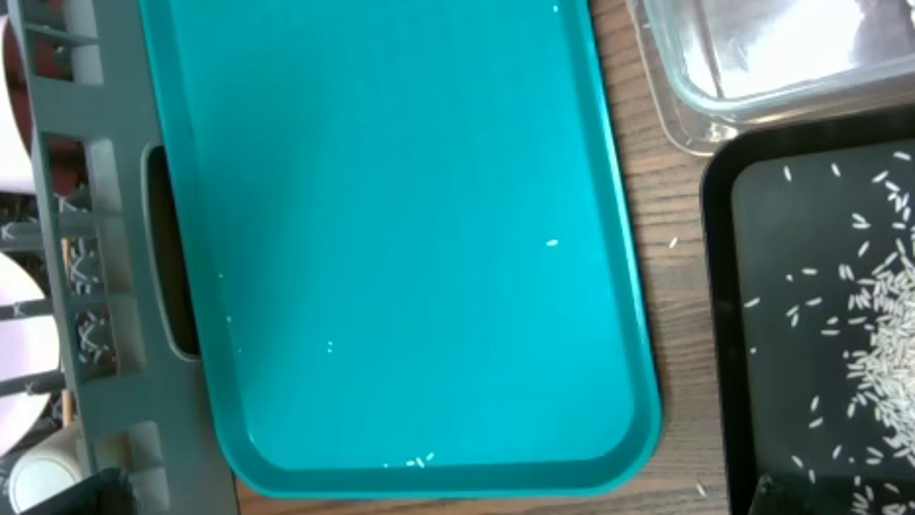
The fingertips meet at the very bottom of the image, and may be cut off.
**Project the fingertip-to-teal tray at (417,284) vector onto the approach axis: how long is it?**
approximately 26.6 centimetres

**In the left-right direction, how far is the teal tray from the fingers?**
left by 1.5 centimetres

